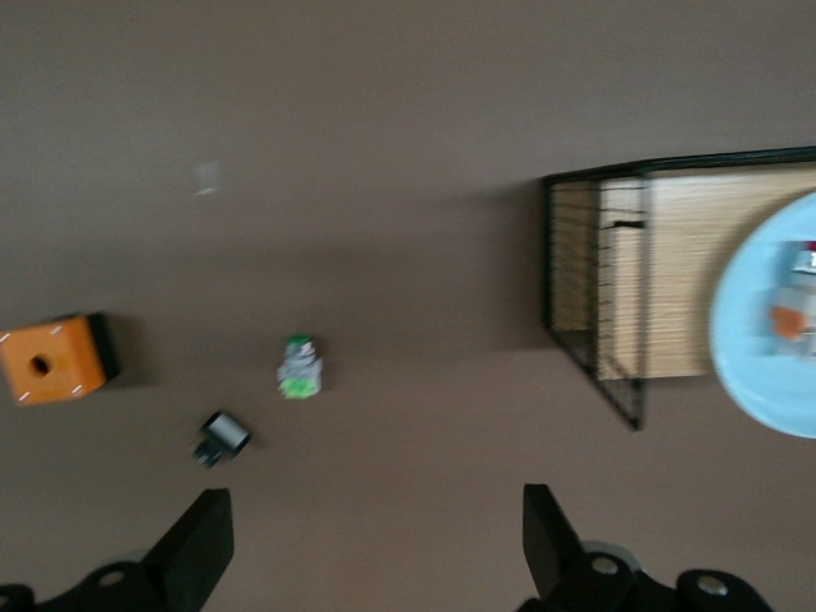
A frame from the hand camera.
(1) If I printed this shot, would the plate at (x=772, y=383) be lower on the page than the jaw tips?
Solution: No.
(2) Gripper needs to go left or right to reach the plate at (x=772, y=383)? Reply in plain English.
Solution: With respect to the fingers, the plate at (x=772, y=383) is located on the right.
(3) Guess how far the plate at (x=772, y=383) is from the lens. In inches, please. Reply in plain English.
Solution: The distance from the camera to the plate at (x=772, y=383) comes out to 14.4 inches.
